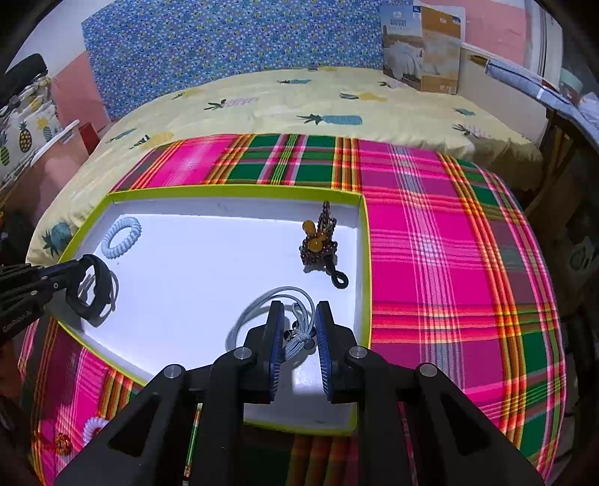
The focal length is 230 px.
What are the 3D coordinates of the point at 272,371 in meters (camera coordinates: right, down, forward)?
(-0.009, 0.042, 0.072)

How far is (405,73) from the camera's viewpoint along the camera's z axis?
0.88m

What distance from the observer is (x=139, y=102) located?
88.3 cm

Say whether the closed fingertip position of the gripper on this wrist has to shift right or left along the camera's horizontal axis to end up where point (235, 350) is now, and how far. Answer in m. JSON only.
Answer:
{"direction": "left", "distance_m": 0.025}

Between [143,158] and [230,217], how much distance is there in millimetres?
269

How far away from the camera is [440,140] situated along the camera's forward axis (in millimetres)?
450

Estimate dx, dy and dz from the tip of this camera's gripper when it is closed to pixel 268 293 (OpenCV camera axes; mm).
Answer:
(-21, -9, 18)

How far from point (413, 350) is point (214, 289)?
0.14 metres

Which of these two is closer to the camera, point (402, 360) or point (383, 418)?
point (383, 418)

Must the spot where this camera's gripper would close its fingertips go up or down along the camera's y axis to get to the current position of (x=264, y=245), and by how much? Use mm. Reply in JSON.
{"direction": "up", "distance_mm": 40}

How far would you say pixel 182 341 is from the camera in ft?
0.42

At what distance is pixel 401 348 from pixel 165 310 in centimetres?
16.0

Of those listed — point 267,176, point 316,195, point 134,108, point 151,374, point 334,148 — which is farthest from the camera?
point 134,108

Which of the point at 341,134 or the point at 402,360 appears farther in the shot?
the point at 341,134

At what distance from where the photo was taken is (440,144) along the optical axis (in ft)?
1.46

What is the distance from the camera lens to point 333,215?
0.17 metres

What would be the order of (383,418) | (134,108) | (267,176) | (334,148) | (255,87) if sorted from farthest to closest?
1. (134,108)
2. (255,87)
3. (334,148)
4. (267,176)
5. (383,418)

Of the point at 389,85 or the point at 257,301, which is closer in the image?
the point at 257,301

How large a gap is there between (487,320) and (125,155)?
83.1cm

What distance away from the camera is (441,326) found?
12.6cm

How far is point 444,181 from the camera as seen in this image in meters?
0.22

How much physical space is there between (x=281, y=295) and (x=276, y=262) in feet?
0.10

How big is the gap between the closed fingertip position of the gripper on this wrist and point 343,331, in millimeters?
42

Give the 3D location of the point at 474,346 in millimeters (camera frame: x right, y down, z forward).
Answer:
(119, 65, 112)

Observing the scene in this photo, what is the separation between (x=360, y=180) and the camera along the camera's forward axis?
0.724 feet

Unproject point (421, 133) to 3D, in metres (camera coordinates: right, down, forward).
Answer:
(0.311, -0.296, 0.465)

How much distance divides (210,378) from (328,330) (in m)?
0.05
